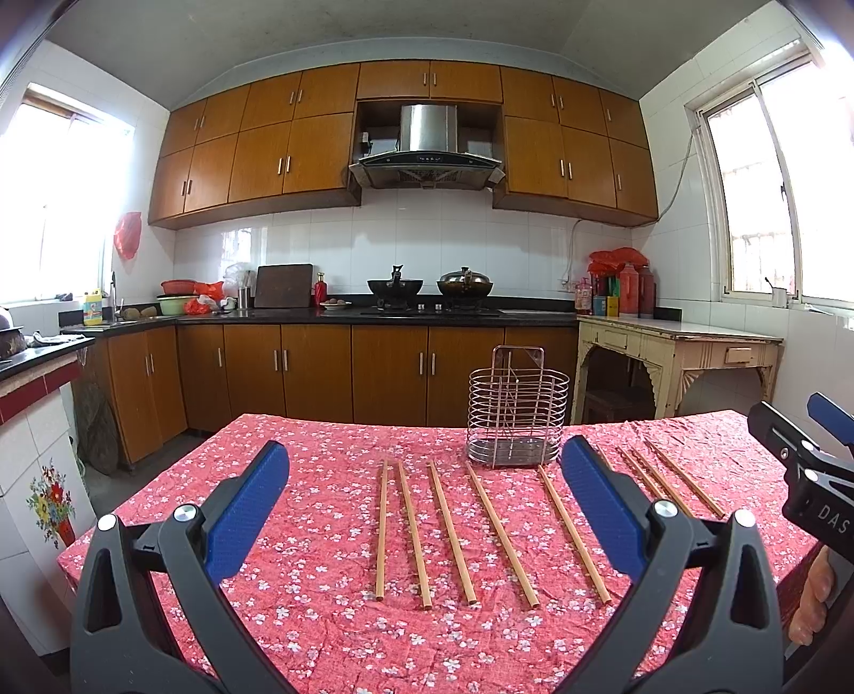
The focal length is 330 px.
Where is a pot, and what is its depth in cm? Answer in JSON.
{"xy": [460, 283], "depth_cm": 175.1}
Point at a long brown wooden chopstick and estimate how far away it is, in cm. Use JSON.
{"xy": [384, 497], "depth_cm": 37.0}
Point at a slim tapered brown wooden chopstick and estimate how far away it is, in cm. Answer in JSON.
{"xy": [481, 493], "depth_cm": 38.2}
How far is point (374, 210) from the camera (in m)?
2.047
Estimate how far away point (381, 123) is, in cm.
189.9
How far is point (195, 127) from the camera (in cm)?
154.2
